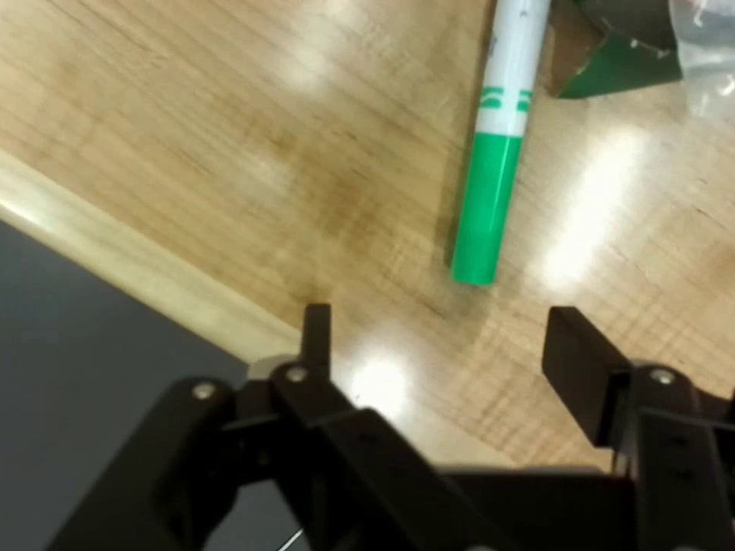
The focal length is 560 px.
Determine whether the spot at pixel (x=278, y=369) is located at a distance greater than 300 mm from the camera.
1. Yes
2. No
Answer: 2.
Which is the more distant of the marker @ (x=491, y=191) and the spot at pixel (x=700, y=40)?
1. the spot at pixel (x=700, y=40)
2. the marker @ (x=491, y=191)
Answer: 2.
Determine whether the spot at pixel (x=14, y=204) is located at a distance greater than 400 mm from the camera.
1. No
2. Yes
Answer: 1.
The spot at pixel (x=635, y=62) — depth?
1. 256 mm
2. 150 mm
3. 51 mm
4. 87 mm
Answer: 2.
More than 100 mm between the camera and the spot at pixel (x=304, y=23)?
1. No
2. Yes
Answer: 2.
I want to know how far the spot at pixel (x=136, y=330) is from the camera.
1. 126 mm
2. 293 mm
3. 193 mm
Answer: 3.
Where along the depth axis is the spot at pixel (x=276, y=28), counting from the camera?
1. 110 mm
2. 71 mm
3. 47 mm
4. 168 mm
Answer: 4.
